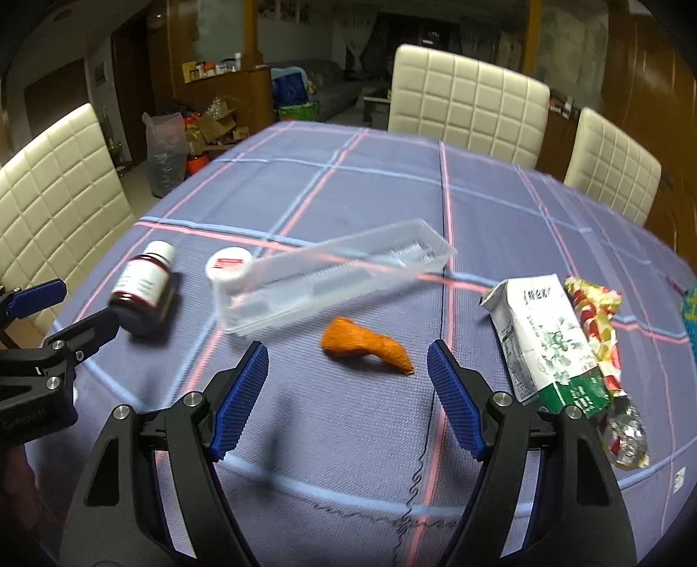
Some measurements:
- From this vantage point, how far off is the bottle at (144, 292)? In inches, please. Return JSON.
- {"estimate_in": 5.3}
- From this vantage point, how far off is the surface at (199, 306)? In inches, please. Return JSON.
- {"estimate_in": 6.9}
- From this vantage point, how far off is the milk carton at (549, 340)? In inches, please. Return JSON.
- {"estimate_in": 4.9}
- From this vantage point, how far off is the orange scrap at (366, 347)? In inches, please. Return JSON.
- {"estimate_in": 5.4}
